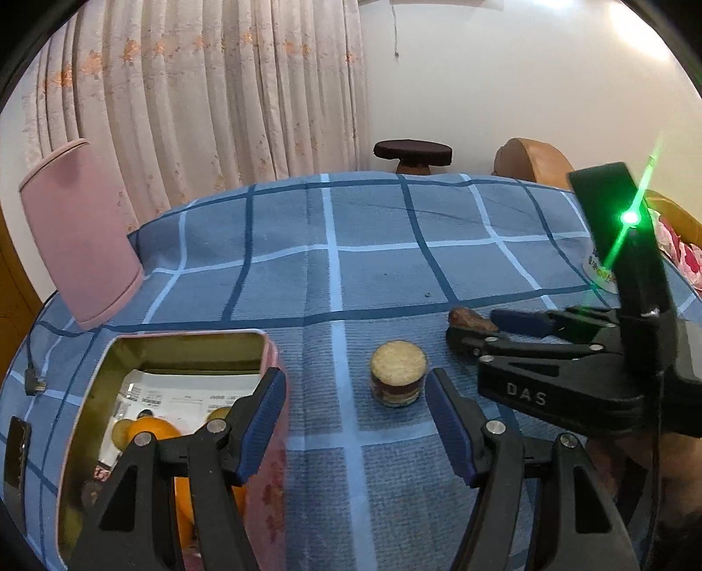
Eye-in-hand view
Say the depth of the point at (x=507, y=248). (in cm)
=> 29.2 cm
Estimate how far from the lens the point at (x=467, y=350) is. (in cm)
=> 15.4 cm
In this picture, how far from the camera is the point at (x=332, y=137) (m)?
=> 1.762 m
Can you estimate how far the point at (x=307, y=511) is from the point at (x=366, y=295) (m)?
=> 0.178 m
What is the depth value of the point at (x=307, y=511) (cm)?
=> 11.3 cm
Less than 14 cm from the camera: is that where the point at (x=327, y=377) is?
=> no
